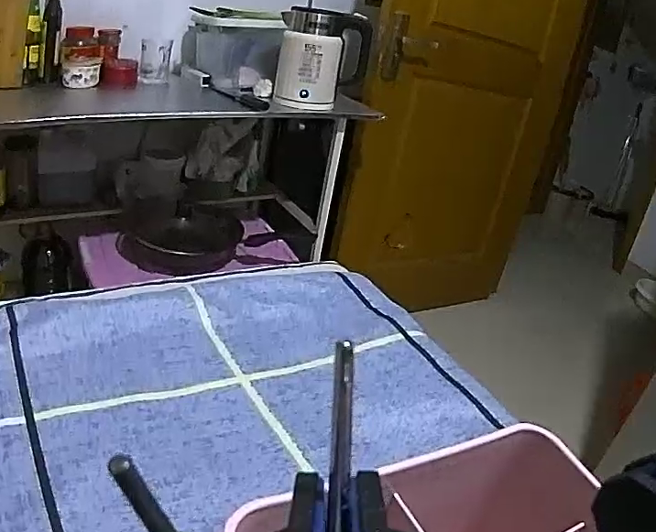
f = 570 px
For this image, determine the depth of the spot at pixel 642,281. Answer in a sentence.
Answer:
In camera coordinates, the spot at pixel 642,281 has a depth of 2.585 meters.
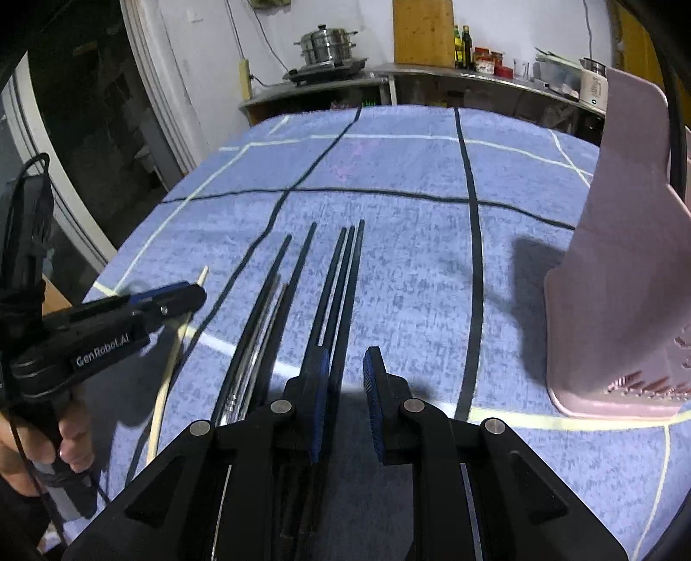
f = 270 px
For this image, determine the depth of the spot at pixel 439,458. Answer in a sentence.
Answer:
In camera coordinates, the spot at pixel 439,458 has a depth of 0.055 meters.
